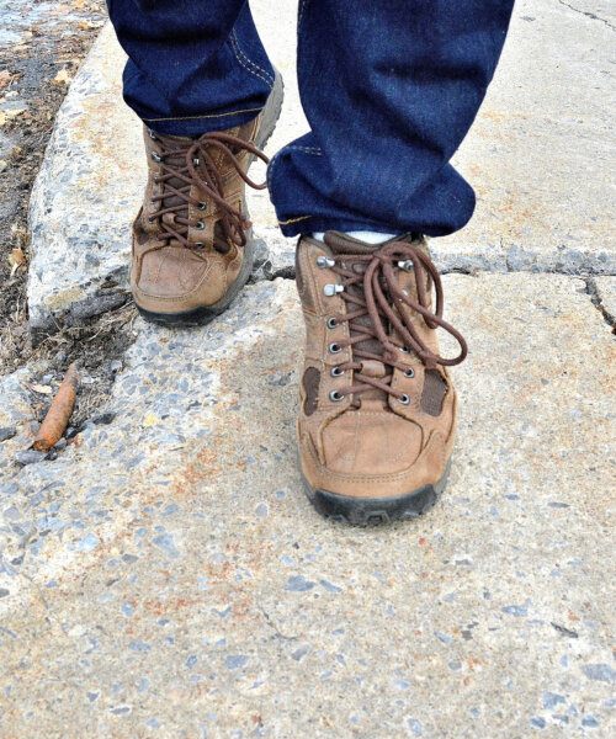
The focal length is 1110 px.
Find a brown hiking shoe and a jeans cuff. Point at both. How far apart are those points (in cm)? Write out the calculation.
Brown hiking shoe: pixel (373, 379), depth ≈ 86.1 cm
Jeans cuff: pixel (202, 122), depth ≈ 100.4 cm
Difference in the image plane ≈ 27.3 cm
Depth difference = 100.4 − 86.1 = 14.3 cm
Distance = √(difference in the image plane² + depth difference²) = √(27.3² + 14.3²) = 30.8 cm
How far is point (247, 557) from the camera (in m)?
0.821
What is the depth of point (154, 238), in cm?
104.1
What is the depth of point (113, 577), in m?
0.808
